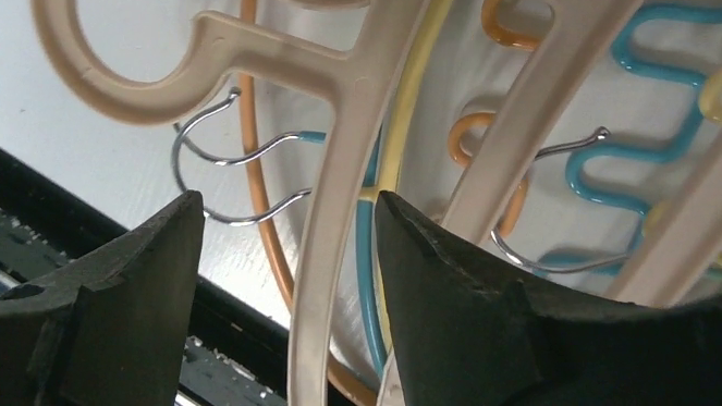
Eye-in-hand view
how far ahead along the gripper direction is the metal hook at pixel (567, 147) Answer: 2.5 cm
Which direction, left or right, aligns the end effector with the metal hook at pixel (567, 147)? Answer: right
